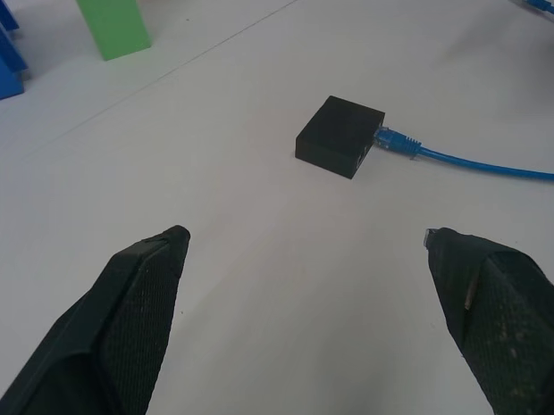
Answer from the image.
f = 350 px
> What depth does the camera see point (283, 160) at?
About 23.6 cm
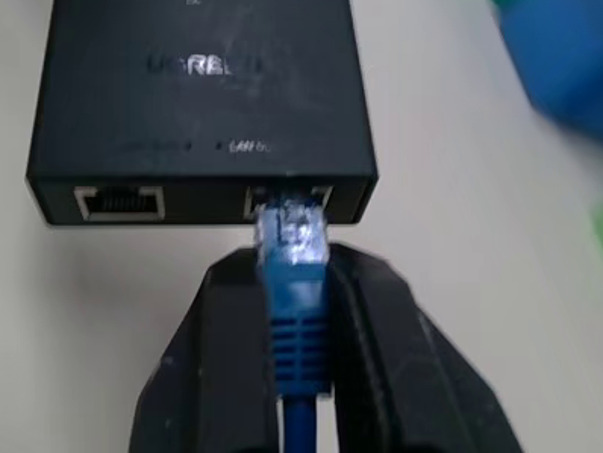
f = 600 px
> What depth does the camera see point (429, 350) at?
About 6.9 cm
